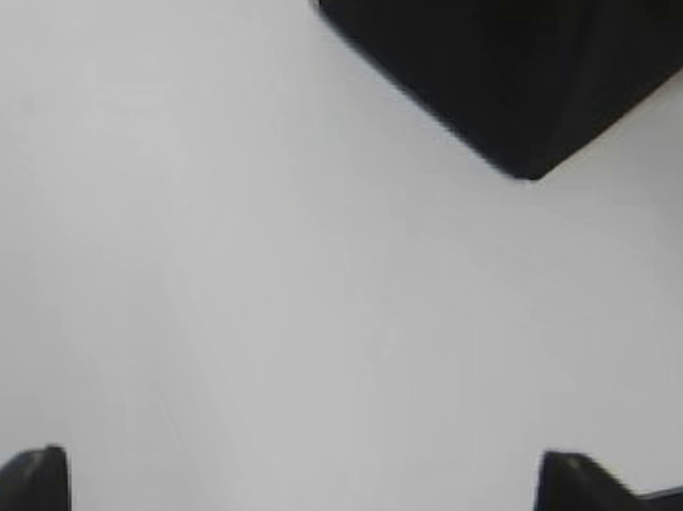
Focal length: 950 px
depth from camera for the surface at (635, 266)
(in cm) Number only.
41.4

From the camera's point of view, is the surface at (531, 504) more than 60 cm away? (yes/no)
No.

What's the z-distance of the surface at (66, 240) from the camera in cm? Number only.
38.2

Distance between the surface at (312, 355) and the surface at (449, 376) please
(in cm) Number only.
5.5

Can you tell if the surface at (312, 355) is more than 17 cm away from the camera? (yes/no)
Yes.

